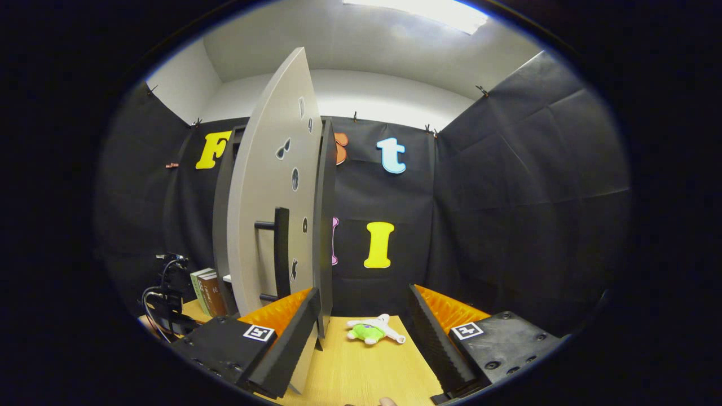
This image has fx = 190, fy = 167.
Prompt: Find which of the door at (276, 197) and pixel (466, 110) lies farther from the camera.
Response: The farther one is pixel (466, 110).

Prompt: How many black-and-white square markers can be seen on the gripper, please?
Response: There are two black-and-white square markers on the gripper.

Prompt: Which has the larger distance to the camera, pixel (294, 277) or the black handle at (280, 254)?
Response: That would be pixel (294, 277).

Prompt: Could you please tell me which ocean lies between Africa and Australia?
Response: The Indian Ocean lies between Africa and Australia.

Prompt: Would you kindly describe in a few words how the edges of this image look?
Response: Black, with a rounded fisheye border

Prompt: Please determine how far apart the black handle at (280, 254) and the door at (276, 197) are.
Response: Around 105 mm.

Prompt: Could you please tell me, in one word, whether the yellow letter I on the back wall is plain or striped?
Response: Plain

